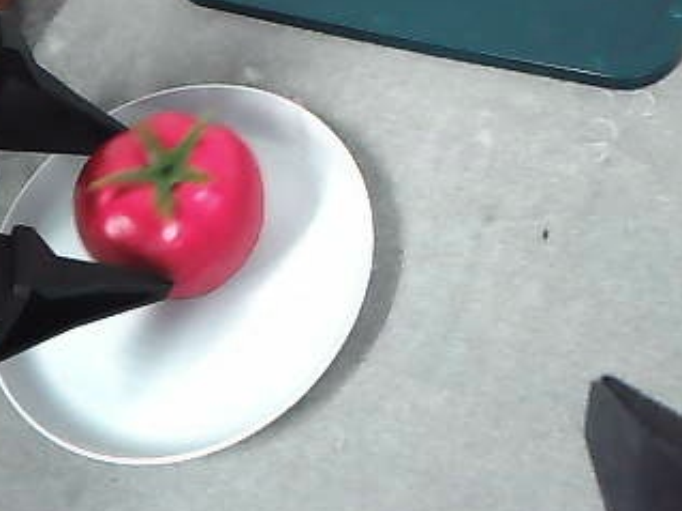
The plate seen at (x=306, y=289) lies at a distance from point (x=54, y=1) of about 252 mm.
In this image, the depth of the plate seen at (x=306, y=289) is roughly 422 mm.
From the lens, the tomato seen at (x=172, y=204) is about 385 mm away.
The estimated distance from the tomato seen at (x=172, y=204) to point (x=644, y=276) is 191 mm.
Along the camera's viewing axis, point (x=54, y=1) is 541 mm out.
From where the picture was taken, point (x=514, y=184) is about 429 mm away.
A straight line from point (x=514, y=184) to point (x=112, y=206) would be 174 mm long.
